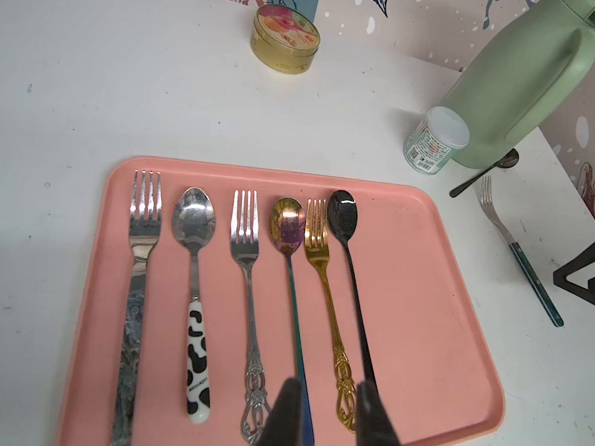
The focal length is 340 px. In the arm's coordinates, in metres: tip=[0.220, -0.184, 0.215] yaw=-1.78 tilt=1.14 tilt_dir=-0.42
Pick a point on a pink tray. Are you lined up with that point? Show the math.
Pink tray: pixel (443, 398)
Spot straight below the gripper: (220, 437)
Gap right in the image: about 0.207 m
Gap up in the image: about 0.034 m
Image right, in the arm's axes = (cos(yaw), sin(yaw)) = (cos(-1.78), sin(-1.78)) = (-0.208, -0.978)
Image up, in the arm's axes = (-sin(yaw), cos(yaw)) = (0.978, -0.208)
Move = gap right * image right + gap up * image up = 0.207 * (-0.208, -0.978) + 0.034 * (0.978, -0.208) = (-0.010, -0.210) m
Target = tip + move = (0.220, -0.184) + (-0.010, -0.210) = (0.210, -0.394) m
Distance to move = sqrt((-0.010)^2 + (-0.210)^2) = 0.210 m
Lined up (within 0.02 m)? 0.210 >= 0.02, so no
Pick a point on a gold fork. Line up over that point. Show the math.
Gold fork: pixel (316, 233)
Spot straight below the gripper: (220, 437)
Gap right in the image: about 0.068 m
Gap up in the image: about 0.176 m
Image right, in the arm's axes = (cos(yaw), sin(yaw)) = (cos(-1.78), sin(-1.78)) = (-0.208, -0.978)
Image up, in the arm's axes = (-sin(yaw), cos(yaw)) = (0.978, -0.208)
Move = gap right * image right + gap up * image up = 0.068 * (-0.208, -0.978) + 0.176 * (0.978, -0.208) = (0.158, -0.103) m
Target = tip + move = (0.220, -0.184) + (0.158, -0.103) = (0.378, -0.287) m
Distance to move = sqrt(0.158^2 + (-0.103)^2) = 0.189 m
Lined up before moving (within 0.02 m)? 0.189 >= 0.02, so no
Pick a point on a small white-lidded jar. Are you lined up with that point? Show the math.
Small white-lidded jar: pixel (439, 136)
Spot straight below the gripper: (220, 437)
Gap right in the image: about 0.219 m
Gap up in the image: about 0.320 m
Image right, in the arm's axes = (cos(yaw), sin(yaw)) = (cos(-1.78), sin(-1.78)) = (-0.208, -0.978)
Image up, in the arm's axes = (-sin(yaw), cos(yaw)) = (0.978, -0.208)
Move = gap right * image right + gap up * image up = 0.219 * (-0.208, -0.978) + 0.320 * (0.978, -0.208) = (0.267, -0.281) m
Target = tip + move = (0.220, -0.184) + (0.267, -0.281) = (0.487, -0.465) m
Distance to move = sqrt(0.267^2 + (-0.281)^2) = 0.388 m
Lined up (within 0.02 m)? 0.388 >= 0.02, so no
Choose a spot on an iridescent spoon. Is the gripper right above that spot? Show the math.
Iridescent spoon: pixel (286, 227)
Spot straight below the gripper: (220, 437)
Gap right in the image: about 0.030 m
Gap up in the image: about 0.166 m
Image right, in the arm's axes = (cos(yaw), sin(yaw)) = (cos(-1.78), sin(-1.78)) = (-0.208, -0.978)
Image up, in the arm's axes = (-sin(yaw), cos(yaw)) = (0.978, -0.208)
Move = gap right * image right + gap up * image up = 0.030 * (-0.208, -0.978) + 0.166 * (0.978, -0.208) = (0.156, -0.064) m
Target = tip + move = (0.220, -0.184) + (0.156, -0.064) = (0.376, -0.248) m
Distance to move = sqrt(0.156^2 + (-0.064)^2) = 0.169 m
Lined up (within 0.02 m)? 0.169 >= 0.02, so no
